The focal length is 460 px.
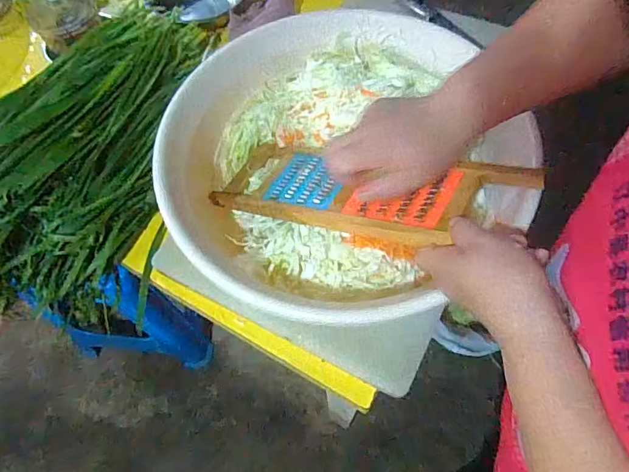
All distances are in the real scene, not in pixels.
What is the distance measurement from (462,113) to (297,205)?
7.11 inches

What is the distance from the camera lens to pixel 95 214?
0.573m

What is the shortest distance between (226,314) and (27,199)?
0.938 ft

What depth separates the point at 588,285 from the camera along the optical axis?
11.29 inches

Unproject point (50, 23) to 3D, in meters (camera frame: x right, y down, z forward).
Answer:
(-0.427, -0.344, 0.740)

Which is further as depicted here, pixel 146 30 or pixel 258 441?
pixel 258 441

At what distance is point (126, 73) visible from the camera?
617 mm

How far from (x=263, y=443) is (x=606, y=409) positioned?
1.069m

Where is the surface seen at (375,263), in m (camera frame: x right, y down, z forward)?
(0.060, 0.027, 0.454)

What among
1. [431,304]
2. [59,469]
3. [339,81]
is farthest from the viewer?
[59,469]

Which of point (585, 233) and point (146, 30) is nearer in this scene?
point (585, 233)

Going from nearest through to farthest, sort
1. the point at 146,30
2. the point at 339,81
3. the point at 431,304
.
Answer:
the point at 431,304
the point at 339,81
the point at 146,30

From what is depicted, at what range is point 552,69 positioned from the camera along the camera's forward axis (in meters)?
0.368

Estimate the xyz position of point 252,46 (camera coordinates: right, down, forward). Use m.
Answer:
(-0.075, -0.227, 0.547)

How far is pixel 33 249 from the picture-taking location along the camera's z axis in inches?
22.10

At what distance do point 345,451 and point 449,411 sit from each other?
286 millimetres

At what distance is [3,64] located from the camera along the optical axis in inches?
31.16

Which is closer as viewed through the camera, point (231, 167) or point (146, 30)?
point (231, 167)

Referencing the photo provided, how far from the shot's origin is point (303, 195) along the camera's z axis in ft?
1.576

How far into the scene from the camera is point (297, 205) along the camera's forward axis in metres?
0.471

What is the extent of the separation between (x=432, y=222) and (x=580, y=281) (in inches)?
5.01

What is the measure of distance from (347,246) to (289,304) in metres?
0.101

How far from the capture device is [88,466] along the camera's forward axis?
108.6 cm
